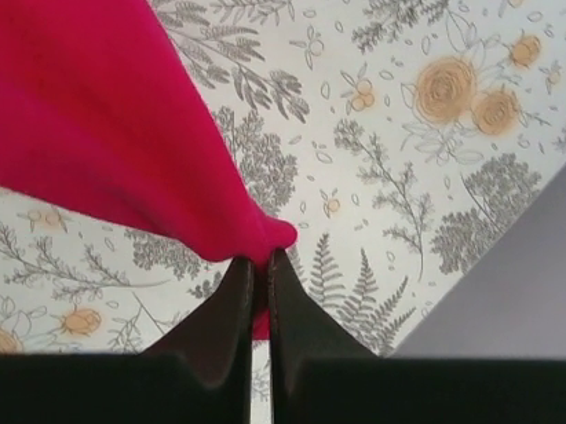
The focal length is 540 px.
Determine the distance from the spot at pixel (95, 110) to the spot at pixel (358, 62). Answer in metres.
0.16 m

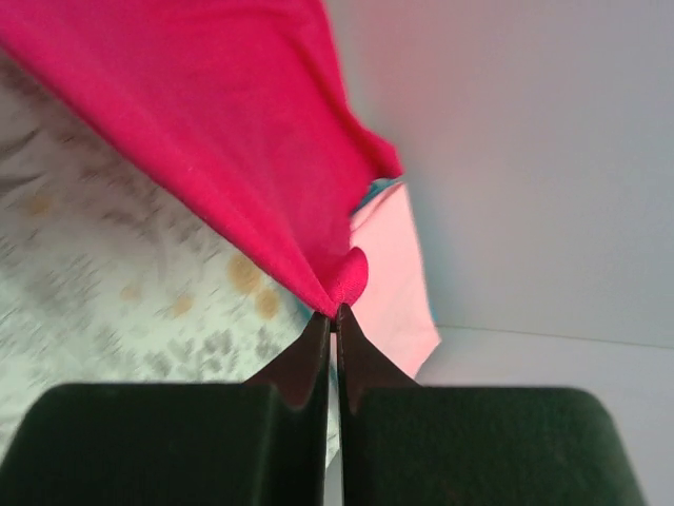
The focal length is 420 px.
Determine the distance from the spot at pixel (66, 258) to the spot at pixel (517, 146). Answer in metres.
0.43 m

